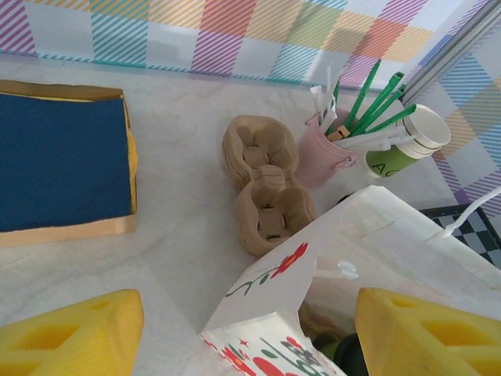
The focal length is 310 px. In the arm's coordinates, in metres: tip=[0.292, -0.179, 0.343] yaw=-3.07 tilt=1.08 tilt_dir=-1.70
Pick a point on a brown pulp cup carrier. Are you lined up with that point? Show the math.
Brown pulp cup carrier: at (275, 207)
Spot straight below the gripper: (146, 368)
Gap right in the image ≈ 0.146 m
Gap up in the image ≈ 0.208 m
Image right, in the arm's axes = (cos(yaw), sin(yaw)) = (cos(-3.07), sin(-3.07)) = (-0.997, -0.072)
Image up, in the arm's axes = (-sin(yaw), cos(yaw)) = (0.072, -0.997)
Move = gap right * image right + gap up * image up = 0.146 * (-0.997, -0.072) + 0.208 * (0.072, -0.997) = (-0.131, -0.218) m
Target = tip + move = (0.292, -0.179) + (-0.131, -0.218) = (0.161, -0.397) m
Distance to move = sqrt((-0.131)^2 + (-0.218)^2) = 0.254 m
Lined up (within 0.02 m)? 0.254 >= 0.02, so no
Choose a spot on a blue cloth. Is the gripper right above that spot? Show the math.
Blue cloth: at (65, 160)
Spot straight below the gripper: (146, 368)
Gap right in the image ≈ -0.143 m
Gap up in the image ≈ 0.227 m
Image right, in the arm's axes = (cos(yaw), sin(yaw)) = (cos(-3.07), sin(-3.07)) = (-0.997, -0.072)
Image up, in the arm's axes = (-sin(yaw), cos(yaw)) = (0.072, -0.997)
Move = gap right * image right + gap up * image up = -0.143 * (-0.997, -0.072) + 0.227 * (0.072, -0.997) = (0.159, -0.216) m
Target = tip + move = (0.292, -0.179) + (0.159, -0.216) = (0.451, -0.395) m
Distance to move = sqrt(0.159^2 + (-0.216)^2) = 0.268 m
Lined up (within 0.02 m)? 0.268 >= 0.02, so no
